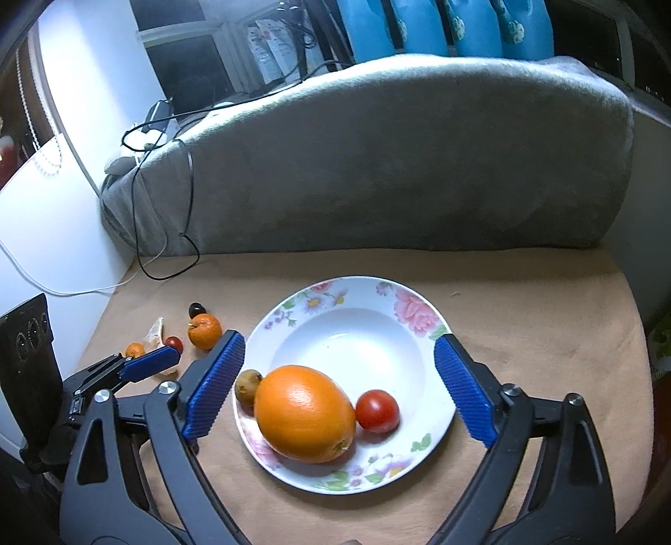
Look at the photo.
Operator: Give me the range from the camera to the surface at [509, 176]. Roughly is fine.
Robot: about 18 centimetres
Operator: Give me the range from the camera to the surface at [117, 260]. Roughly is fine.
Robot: about 44 centimetres
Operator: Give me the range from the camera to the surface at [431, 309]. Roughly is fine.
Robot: about 18 centimetres
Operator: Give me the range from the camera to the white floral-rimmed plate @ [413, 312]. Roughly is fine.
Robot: about 20 centimetres
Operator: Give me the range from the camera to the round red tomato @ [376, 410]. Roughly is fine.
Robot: about 14 centimetres
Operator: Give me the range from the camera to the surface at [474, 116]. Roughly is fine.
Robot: about 15 centimetres
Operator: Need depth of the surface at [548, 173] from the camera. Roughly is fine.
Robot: about 16 centimetres
